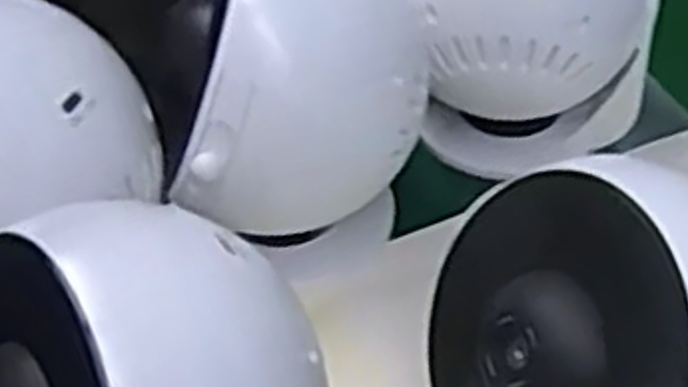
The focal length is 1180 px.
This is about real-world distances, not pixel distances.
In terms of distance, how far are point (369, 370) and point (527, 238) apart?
11.5 centimetres

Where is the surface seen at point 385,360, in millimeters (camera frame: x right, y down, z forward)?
(15, 59, 416)

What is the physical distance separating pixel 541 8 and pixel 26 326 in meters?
0.215

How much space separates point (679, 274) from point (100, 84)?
18.3 cm

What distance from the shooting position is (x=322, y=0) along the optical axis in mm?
396

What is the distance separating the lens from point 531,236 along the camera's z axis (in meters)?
0.320

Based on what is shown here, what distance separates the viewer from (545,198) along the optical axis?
0.318m

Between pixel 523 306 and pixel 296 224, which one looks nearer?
pixel 523 306

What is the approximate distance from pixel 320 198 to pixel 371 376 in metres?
0.065

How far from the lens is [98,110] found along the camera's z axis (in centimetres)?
36.5

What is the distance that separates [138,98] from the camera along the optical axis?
0.388m

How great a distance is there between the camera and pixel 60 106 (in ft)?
1.169

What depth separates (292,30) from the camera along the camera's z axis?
390 millimetres

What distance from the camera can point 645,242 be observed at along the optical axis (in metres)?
0.295

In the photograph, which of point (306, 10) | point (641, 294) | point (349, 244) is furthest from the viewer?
point (349, 244)

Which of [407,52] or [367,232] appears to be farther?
[367,232]

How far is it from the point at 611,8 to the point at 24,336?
0.238 metres

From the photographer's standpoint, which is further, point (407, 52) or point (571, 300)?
point (407, 52)

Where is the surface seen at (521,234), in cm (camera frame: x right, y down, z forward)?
(4.9, 1.1, 32.2)

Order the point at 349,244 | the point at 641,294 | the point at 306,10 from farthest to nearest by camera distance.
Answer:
the point at 349,244
the point at 306,10
the point at 641,294

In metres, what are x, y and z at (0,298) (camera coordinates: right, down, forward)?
(-0.086, 0.027, 0.308)

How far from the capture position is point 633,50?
453 mm
